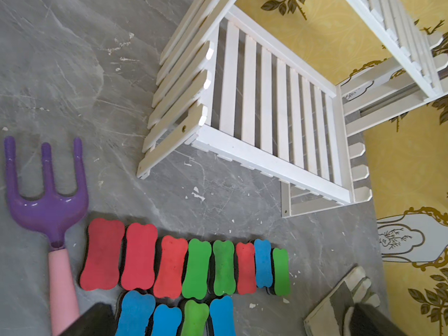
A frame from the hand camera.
Estimate the straight-line distance from the gripper tips to the purple garden fork at (47, 215).
10 inches
Report the distance the blue eraser at (137, 305) lies ahead of the fingertips along the gripper's heading.
5 inches
Which way, and how far, should the hand shift sideways to be centered on the blue eraser at (137, 305)?
left 4 inches
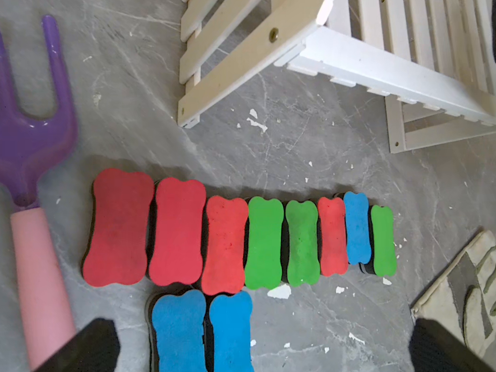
Estimate the straight-line distance from the gripper tips to the purple garden fork at (11, 149).
7 inches
Report the distance the blue eraser at (230, 309) lies ahead of the fingertips along the gripper's heading.
4 inches
